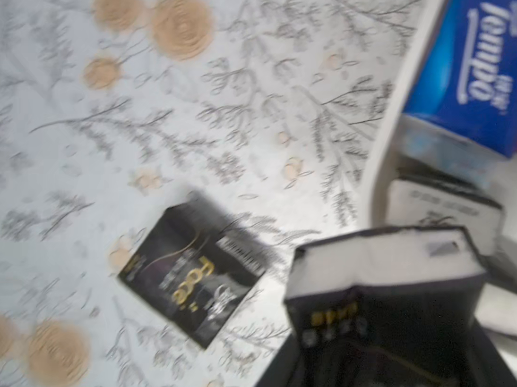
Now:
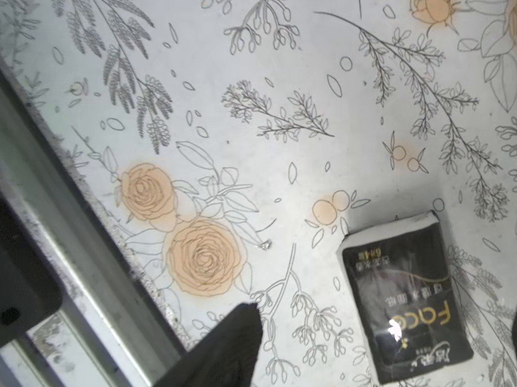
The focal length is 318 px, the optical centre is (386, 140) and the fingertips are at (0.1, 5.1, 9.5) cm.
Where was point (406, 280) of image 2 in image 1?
[166, 263]
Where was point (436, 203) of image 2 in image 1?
[190, 196]
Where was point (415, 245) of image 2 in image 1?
[160, 232]
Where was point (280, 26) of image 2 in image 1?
[12, 158]
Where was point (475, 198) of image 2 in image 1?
[214, 173]
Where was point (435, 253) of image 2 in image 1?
[177, 230]
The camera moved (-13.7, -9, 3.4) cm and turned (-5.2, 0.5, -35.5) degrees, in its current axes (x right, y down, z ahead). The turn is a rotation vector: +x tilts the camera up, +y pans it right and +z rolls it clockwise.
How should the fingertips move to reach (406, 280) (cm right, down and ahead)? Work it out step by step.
Match in image 1: (166, 263)
Lens distortion: small
Without the rotation = (166, 263) rotated by (5.2, -0.5, 35.5) degrees = (142, 85)
Parallax in x = 142 - 406 = -264 px
Pixels from centre = 142 - 386 = -244 px
Depth = (focal length × move right - pixels from centre × move ahead) / parallax = (318 × (-13.7) - (-244) × 3.4) / (-264) = (-4356.6 - (-829.6)) / (-264) = -3527 / (-264) = 13.4 cm
Right of the camera ≈ 0.8 cm
Down from the camera ≈ 5.5 cm
Offset = (right, down, depth) - fingertips = (0.8, 5.5, 13.4) - (0.1, 5.1, 9.5) = (0.7, 0.4, 3.9) cm
Between the fingers? no
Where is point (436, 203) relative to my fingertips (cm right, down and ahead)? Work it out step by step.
Match in image 1: (190, 196)
Lens distortion: small
Without the rotation = (190, 196) rotated by (5.2, -0.5, 35.5) degrees = (198, 43)
Parallax in x = 198 - 436 = -238 px
Pixels from centre = 198 - 386 = -188 px
Depth = (focal length × move right - pixels from centre × move ahead) / parallax = (318 × (-13.7) - (-188) × 3.4) / (-238) = (-4356.6 - (-639.2)) / (-238) = -3717.4 / (-238) = 15.6 cm
Right of the camera ≈ 2.4 cm
Down from the camera ≈ 2.9 cm
Offset = (right, down, depth) - fingertips = (2.4, 2.9, 15.6) - (0.1, 5.1, 9.5) = (2.3, -2.2, 6.1) cm
Between the fingers? no
